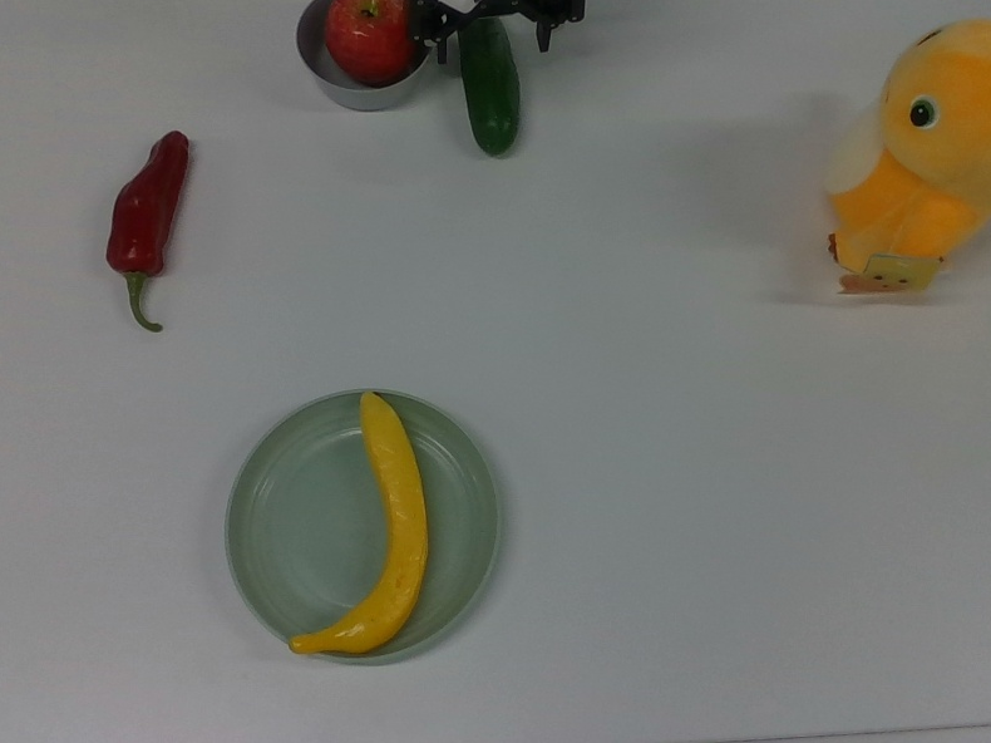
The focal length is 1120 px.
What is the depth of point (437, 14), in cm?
93.0
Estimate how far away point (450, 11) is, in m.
0.911
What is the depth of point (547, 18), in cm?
92.9
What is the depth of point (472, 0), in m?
0.775
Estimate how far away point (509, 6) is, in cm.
90.7
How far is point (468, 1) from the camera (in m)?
0.772
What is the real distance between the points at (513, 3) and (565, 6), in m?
0.062
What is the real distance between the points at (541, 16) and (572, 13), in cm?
2.9
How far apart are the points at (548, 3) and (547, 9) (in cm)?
1.7
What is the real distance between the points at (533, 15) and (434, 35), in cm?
8.4
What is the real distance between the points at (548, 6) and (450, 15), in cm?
8.7
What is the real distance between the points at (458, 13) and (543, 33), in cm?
8.7
